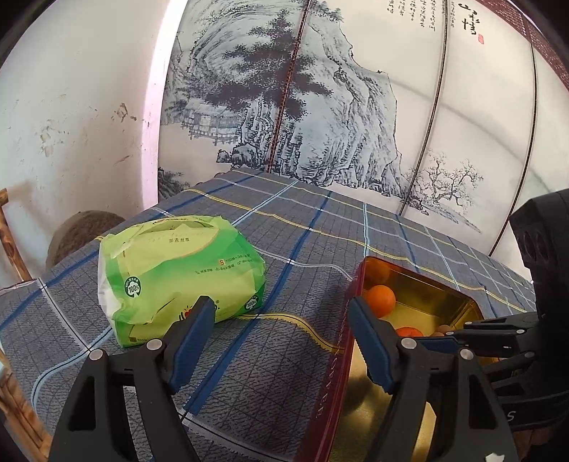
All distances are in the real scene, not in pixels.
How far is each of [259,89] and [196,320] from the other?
0.742 meters

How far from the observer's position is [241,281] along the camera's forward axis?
0.167 metres

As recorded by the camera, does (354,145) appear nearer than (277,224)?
No

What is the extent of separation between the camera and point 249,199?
43.5 cm

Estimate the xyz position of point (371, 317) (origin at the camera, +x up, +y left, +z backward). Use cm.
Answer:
(-3.9, -4.0, -9.1)

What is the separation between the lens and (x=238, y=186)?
19.38 inches

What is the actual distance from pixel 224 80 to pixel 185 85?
0.168m

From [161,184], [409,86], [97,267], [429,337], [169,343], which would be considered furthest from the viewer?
[161,184]

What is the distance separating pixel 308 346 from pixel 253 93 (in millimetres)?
738

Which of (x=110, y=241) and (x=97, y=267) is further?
(x=97, y=267)

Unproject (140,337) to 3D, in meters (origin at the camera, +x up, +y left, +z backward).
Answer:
(-0.075, 0.103, -0.120)

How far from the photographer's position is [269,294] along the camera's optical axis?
219mm

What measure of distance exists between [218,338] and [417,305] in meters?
0.237

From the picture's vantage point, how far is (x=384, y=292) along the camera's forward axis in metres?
0.203

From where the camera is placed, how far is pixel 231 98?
64.8 centimetres

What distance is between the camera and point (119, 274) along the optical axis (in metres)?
0.129

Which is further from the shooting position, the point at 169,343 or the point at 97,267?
the point at 97,267

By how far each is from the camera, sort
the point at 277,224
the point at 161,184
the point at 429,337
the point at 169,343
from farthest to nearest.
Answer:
1. the point at 161,184
2. the point at 277,224
3. the point at 429,337
4. the point at 169,343

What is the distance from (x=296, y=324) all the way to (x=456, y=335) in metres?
0.130

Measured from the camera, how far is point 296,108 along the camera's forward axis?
0.638m

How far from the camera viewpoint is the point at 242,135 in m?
0.708

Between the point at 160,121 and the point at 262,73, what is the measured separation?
1.490 feet

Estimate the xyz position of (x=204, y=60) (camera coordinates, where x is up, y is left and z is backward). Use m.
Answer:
(0.622, 0.286, -0.586)
